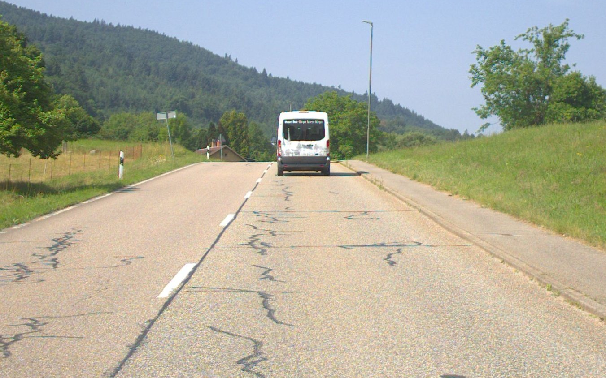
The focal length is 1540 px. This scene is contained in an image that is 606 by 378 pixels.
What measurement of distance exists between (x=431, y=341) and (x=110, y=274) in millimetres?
6846

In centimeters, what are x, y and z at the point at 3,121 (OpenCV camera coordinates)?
(-793, -179, 4071)

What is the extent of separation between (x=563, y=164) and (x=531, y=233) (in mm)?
10722

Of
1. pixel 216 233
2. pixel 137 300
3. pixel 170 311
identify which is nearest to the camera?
pixel 170 311

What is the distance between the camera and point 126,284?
1649cm

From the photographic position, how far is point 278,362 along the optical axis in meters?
10.8

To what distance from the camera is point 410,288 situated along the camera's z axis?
16.0 meters

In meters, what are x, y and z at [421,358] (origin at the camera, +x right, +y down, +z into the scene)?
(0.83, 1.19, 10.84)

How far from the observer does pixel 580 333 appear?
1231 cm

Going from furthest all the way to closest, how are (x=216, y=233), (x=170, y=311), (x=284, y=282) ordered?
1. (x=216, y=233)
2. (x=284, y=282)
3. (x=170, y=311)

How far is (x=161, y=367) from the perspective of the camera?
10.4 metres

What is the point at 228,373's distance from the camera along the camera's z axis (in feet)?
33.3

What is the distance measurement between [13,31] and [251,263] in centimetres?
2595

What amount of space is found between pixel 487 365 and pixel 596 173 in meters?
20.5

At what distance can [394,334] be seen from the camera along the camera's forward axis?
12248 mm

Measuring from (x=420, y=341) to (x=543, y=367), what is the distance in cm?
138

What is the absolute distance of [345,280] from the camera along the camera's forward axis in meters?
16.9

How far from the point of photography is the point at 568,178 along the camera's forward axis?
30.5 metres

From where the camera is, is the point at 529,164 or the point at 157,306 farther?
the point at 529,164

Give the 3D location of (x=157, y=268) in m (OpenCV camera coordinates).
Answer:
(-1.74, 0.94, 18.42)

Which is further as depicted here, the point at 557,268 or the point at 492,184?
the point at 492,184

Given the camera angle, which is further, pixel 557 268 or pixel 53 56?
pixel 53 56

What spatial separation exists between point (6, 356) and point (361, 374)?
109 inches
